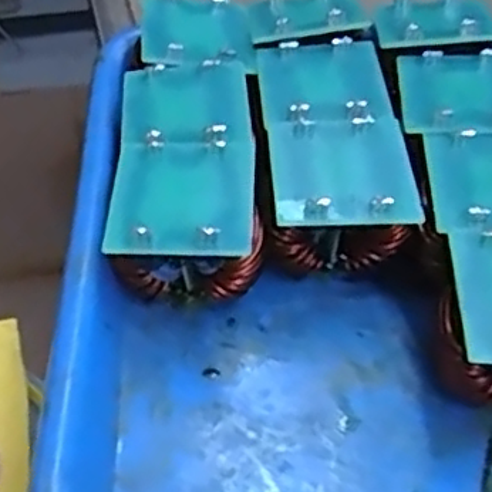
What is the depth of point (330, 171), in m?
0.28
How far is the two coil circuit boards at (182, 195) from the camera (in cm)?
28.8
